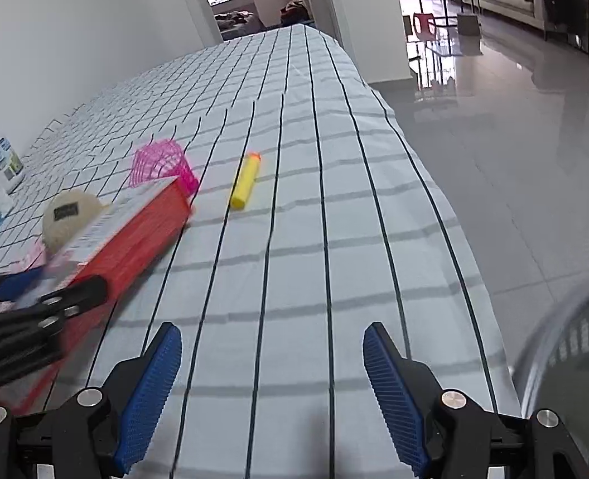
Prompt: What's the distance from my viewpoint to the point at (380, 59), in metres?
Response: 2.047 m

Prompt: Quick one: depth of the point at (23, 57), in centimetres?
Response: 71.5 cm

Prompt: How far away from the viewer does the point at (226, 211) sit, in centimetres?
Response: 27.9 cm

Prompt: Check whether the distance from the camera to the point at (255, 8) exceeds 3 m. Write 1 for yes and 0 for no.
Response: 1

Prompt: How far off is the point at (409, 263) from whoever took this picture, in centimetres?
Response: 19.9 cm

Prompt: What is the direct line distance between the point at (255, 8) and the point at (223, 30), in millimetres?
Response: 2091 mm

